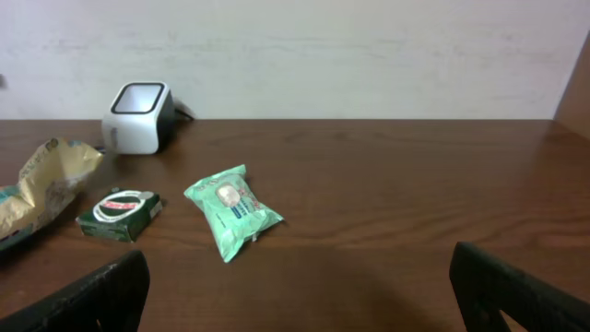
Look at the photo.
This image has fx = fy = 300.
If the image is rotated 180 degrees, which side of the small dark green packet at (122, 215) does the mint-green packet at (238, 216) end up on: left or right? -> left
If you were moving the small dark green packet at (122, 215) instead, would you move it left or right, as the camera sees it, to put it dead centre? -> right
